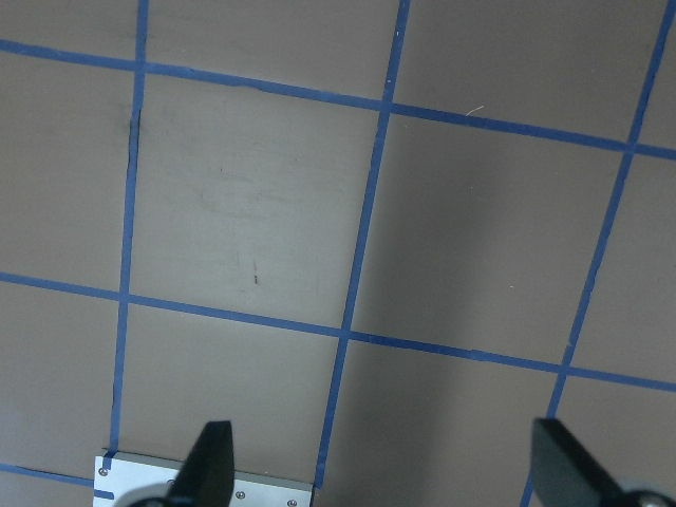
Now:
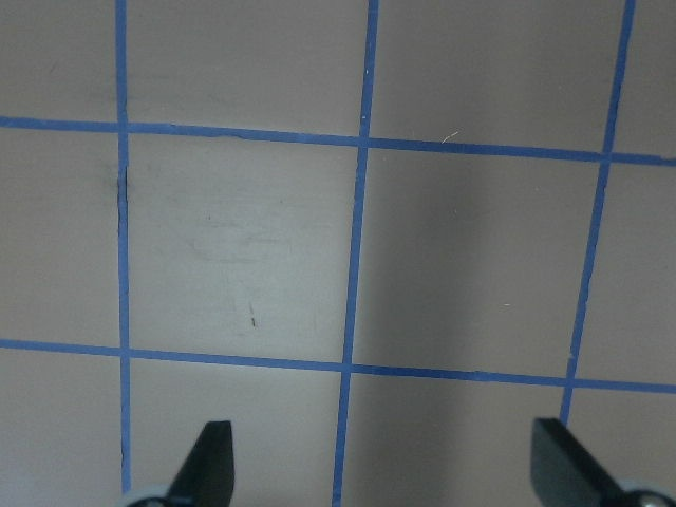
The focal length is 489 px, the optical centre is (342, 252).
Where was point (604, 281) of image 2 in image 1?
[612, 273]
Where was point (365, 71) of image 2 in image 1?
[396, 33]
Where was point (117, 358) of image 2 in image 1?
[116, 302]
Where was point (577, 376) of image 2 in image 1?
[572, 364]
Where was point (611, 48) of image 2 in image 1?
[650, 34]
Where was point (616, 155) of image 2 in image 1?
[640, 147]
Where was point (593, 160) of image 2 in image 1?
[616, 149]
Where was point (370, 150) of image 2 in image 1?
[391, 116]
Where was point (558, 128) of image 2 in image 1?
[585, 112]
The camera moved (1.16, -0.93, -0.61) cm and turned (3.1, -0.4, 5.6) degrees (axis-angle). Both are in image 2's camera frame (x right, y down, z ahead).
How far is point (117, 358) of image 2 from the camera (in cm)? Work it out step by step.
In image 1: (116, 302)
Lens distortion: small
With the camera's turn undone = (116, 302) rotated by (-3.1, 0.4, -5.6) degrees = (126, 351)
Parallax in x = 126 − 117 = 9 px, too small to triangulate
Depth ≈ 53.1 cm
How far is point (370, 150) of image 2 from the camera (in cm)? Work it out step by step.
In image 1: (391, 116)
Lens distortion: small
With the camera's turn undone = (391, 116) rotated by (-3.1, 0.4, -5.6) degrees = (382, 140)
Parallax in x = 382 − 370 = 12 px
Pixels from centre = 382 − 342 = 40 px
Depth = (focal length × move right − pixels from centre × move ahead) ÷ parallax = (489 × 1.16 − 40 × (-0.61)) ÷ 12 = (567.24 − (-24.4)) ÷ 12 = 591.64 ÷ 12 = 49.3 cm
